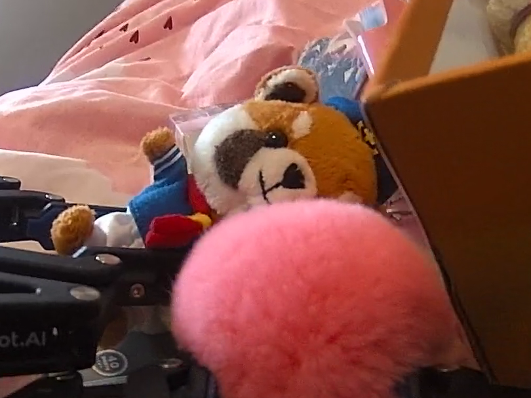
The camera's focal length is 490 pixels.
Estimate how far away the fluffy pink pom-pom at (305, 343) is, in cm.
10.8
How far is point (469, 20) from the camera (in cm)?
15.3
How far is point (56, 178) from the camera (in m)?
0.245
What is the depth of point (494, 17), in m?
0.178
